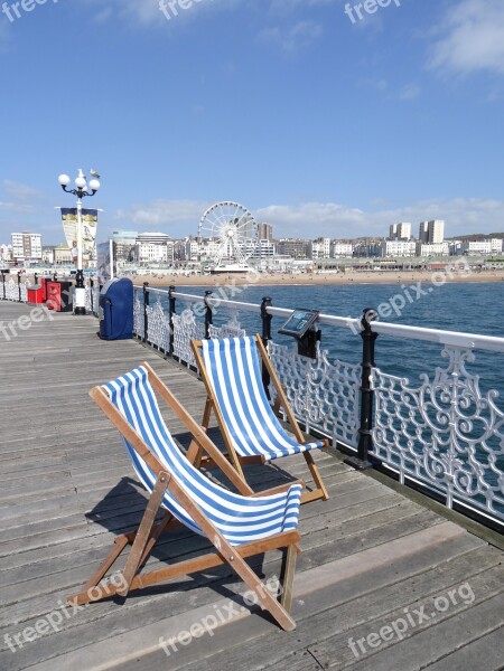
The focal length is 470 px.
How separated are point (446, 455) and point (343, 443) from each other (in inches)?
39.3

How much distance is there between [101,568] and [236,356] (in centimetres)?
165

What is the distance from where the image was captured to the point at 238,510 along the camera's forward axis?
6.92 feet

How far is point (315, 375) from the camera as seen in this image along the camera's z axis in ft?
13.1

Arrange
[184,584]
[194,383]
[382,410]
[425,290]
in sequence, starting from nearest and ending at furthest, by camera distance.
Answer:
[184,584] → [382,410] → [194,383] → [425,290]

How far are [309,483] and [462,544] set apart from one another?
101cm

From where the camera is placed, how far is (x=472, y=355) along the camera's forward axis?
2.62m

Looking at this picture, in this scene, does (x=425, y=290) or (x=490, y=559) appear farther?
(x=425, y=290)

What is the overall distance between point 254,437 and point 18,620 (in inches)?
60.0

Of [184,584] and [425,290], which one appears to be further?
[425,290]

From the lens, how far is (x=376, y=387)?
334 cm

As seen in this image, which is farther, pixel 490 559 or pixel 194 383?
pixel 194 383

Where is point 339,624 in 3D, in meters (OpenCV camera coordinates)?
(0.35, 1.15, 1.85)

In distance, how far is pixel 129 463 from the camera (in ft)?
11.2

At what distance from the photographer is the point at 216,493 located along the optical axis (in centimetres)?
219

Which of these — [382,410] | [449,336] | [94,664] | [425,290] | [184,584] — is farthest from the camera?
[425,290]

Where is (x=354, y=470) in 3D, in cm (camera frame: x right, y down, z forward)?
(73, 96, 331)

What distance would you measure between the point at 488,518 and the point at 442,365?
379 inches

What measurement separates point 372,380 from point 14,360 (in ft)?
19.9

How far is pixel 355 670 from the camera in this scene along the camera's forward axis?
1644mm

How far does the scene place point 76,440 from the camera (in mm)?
3904

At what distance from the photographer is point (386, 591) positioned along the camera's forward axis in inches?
80.6

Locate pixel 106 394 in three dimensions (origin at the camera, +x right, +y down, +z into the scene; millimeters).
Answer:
(-639, 259, 2053)
